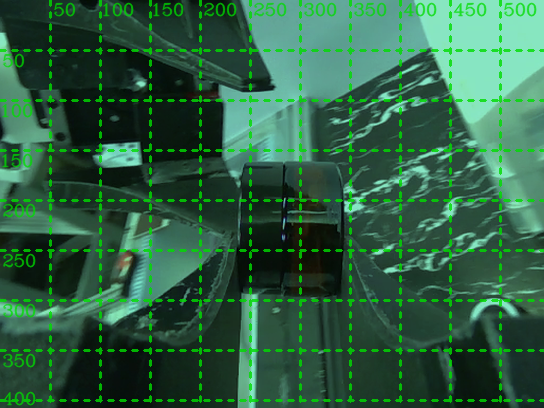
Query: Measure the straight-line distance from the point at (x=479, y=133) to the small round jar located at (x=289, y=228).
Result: 27.4 cm
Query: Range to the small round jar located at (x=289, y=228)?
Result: 12.1 cm
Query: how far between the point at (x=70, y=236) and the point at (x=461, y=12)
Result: 265.2 cm
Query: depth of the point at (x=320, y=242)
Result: 12.1 cm
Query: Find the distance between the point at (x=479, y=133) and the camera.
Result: 32.8 cm
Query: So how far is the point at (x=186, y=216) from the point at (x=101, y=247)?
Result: 268.2 cm
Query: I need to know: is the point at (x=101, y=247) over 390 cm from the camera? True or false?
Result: False
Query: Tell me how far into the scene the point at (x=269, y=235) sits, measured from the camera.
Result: 12.1 cm
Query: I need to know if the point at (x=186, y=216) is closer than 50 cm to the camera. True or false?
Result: True
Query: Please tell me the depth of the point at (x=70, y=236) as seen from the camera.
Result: 259.4 cm
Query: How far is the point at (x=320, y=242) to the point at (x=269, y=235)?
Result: 1.5 cm
